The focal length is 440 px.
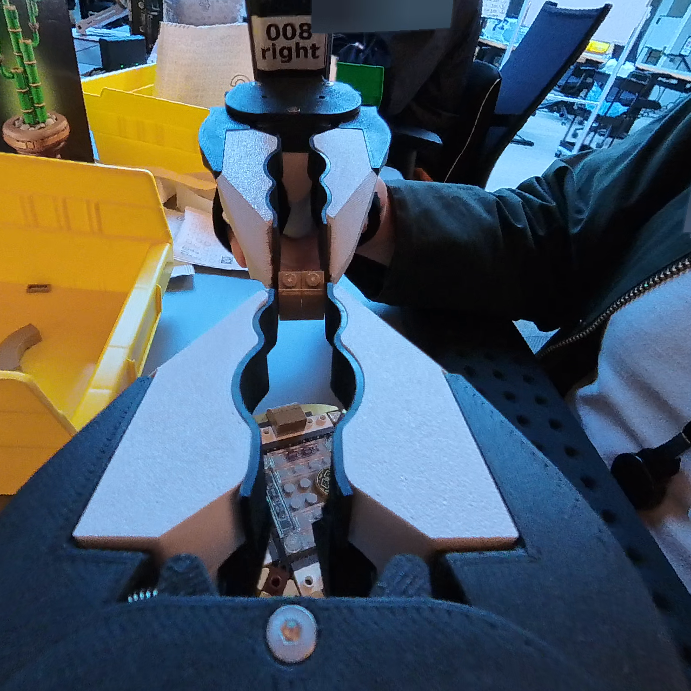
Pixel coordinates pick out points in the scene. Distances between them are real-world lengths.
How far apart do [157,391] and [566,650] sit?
0.08 m

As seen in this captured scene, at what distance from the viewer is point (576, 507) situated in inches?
2.85

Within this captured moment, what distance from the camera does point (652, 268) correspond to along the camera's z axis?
0.30 m

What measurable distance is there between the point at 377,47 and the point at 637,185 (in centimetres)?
83.1

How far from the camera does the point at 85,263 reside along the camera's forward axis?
329 mm

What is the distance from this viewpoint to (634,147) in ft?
1.12

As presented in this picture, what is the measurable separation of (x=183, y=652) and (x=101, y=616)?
0.44 inches

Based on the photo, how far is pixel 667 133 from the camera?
1.053 ft

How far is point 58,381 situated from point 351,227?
225mm

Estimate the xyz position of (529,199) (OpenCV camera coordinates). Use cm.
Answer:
(15.7, -12.9, 39.3)

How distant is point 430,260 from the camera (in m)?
0.35

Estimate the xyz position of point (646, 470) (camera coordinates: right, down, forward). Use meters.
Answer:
(0.170, 0.070, 0.270)

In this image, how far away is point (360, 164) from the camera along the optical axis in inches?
7.40

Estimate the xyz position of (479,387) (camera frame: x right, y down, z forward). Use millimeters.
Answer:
(92, 29, 320)

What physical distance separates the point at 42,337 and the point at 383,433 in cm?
30.8

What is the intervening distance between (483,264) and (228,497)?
33.0 cm

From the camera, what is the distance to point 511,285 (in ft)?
1.23

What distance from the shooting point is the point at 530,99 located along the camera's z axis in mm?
1112
